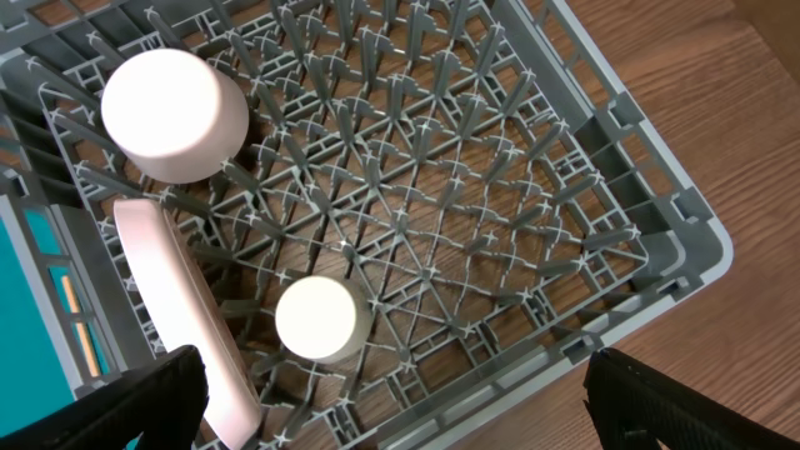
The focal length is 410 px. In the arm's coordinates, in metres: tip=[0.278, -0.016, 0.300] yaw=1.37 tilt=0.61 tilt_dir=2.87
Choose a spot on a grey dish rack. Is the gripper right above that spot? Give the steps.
Grey dish rack: pixel (479, 111)
Going straight down, the gripper lands at: (383, 315)
Gap right in the image ≈ 0.087 m
Gap up in the image ≈ 0.188 m
Image right, in the arm's axes = (cos(yaw), sin(yaw)) = (cos(1.37), sin(1.37)) = (0.199, 0.980)
Image up, in the arm's axes = (-sin(yaw), cos(yaw)) = (-0.980, 0.199)
Move = gap right * image right + gap up * image up = 0.087 * (0.199, 0.980) + 0.188 * (-0.980, 0.199) = (-0.167, 0.123) m
New position = tip + move = (0.278, -0.016) + (-0.167, 0.123) = (0.111, 0.107) m
Distance to move = sqrt((-0.167)^2 + 0.123^2) = 0.207 m
Lined up (within 0.02 m)? 0.207 >= 0.02, so no
